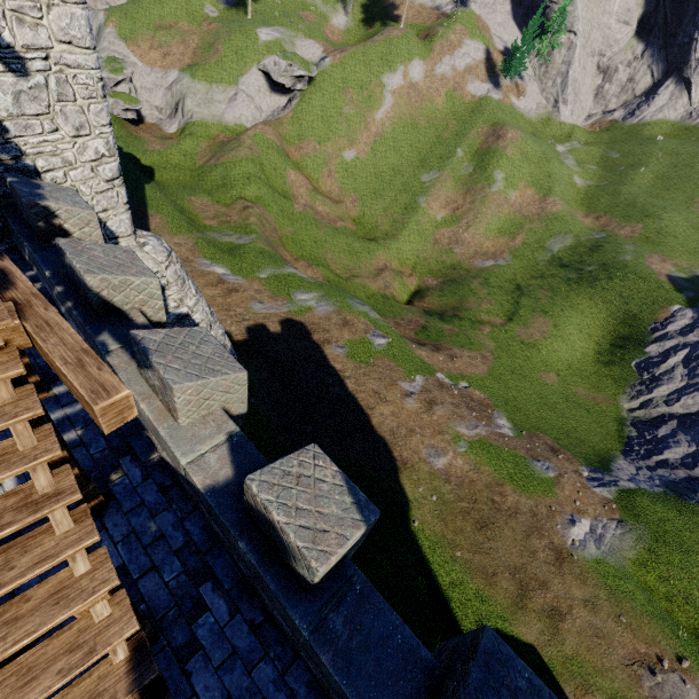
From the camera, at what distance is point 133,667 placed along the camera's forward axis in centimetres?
289

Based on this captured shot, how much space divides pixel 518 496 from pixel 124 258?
21370 millimetres

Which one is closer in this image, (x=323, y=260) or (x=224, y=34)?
(x=323, y=260)

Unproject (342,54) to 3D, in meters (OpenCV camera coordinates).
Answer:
(-1.06, -42.18, 51.63)

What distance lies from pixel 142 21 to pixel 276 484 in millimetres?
67451

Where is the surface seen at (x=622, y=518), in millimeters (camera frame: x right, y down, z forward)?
(15274, 9421, 20904)

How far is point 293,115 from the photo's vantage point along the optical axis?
1921 inches

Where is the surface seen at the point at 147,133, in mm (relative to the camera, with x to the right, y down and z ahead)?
(-24939, -26685, 44389)

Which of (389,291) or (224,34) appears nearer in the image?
(389,291)

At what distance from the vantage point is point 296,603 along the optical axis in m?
4.42

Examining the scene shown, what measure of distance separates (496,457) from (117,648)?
73.2 ft

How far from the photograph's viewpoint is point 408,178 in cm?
5049

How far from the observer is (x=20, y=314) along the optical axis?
3267mm

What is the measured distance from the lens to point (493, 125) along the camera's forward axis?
53.2 meters

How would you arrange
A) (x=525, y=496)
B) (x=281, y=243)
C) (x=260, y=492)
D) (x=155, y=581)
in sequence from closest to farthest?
1. (x=260, y=492)
2. (x=155, y=581)
3. (x=525, y=496)
4. (x=281, y=243)

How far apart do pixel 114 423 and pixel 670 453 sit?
35.2m

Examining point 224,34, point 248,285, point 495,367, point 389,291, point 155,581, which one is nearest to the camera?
point 155,581

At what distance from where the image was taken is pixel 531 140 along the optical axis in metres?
52.5

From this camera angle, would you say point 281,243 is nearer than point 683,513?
No

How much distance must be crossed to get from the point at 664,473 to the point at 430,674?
95.5 ft

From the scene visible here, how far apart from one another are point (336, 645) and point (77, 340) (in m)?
4.25

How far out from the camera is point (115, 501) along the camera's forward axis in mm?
5703

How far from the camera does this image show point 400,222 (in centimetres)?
4725
